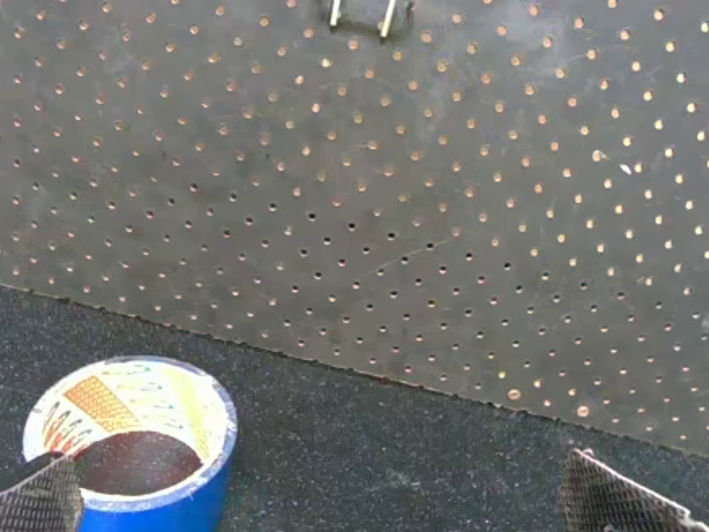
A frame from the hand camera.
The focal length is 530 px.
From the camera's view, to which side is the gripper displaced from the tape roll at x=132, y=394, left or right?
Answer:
Right
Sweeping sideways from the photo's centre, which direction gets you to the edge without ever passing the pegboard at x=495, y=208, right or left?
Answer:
Left
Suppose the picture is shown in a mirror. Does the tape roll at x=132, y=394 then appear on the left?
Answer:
No
